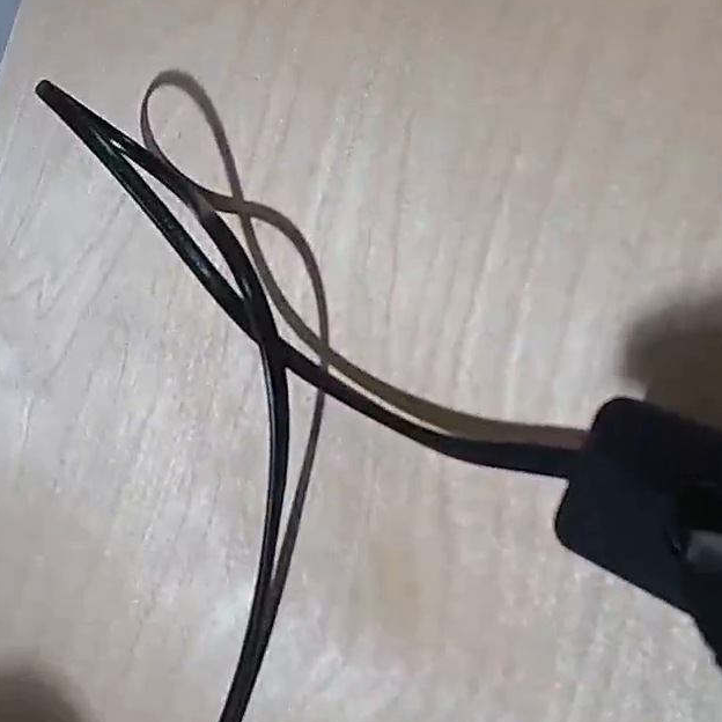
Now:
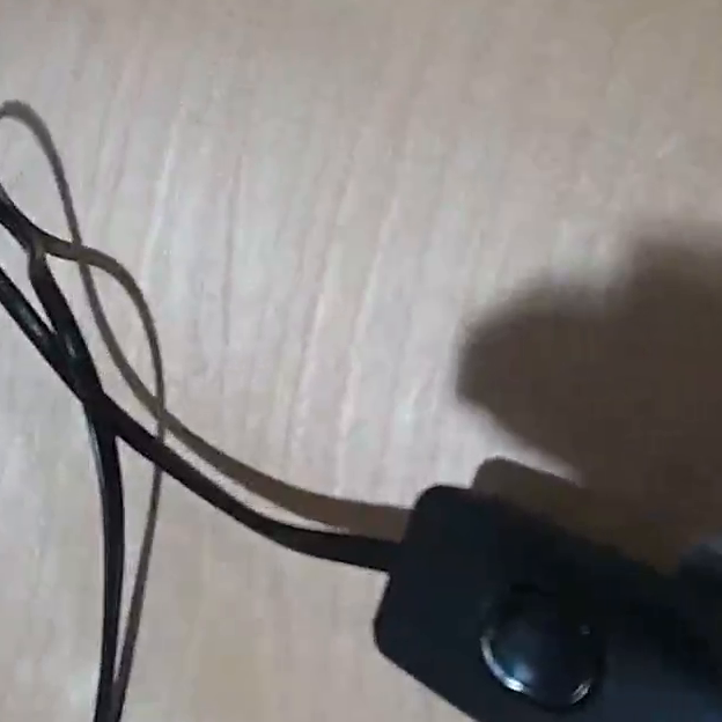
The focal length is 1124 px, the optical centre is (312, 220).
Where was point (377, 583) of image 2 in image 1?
[553, 490]
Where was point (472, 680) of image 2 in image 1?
[651, 563]
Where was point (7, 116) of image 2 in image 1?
[166, 83]
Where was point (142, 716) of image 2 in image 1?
[295, 630]
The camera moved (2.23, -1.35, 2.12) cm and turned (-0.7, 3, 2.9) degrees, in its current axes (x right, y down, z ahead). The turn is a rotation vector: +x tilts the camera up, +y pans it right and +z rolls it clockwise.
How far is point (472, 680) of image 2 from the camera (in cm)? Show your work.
Match in image 1: (651, 563)
Lens distortion: too large to triangulate
Estimated depth ~ 14.0 cm
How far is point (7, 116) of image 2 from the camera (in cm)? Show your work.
Match in image 1: (166, 83)
Lens distortion: small
Without the rotation = (166, 83) rotated by (0.7, -3, -2.9) degrees = (98, 77)
Disparity in x = 98 - 7 = 91 px
Pixels from centre = 98 - 312 = -214 px
Depth = (focal length * move right - pixels from centre * move ahead) / disparity = (1124 * 2.23 - (-214) * 2.12) / 91 = (2506.52 - (-453.68)) / 91 = 2960.2 / 91 = 32.5 cm
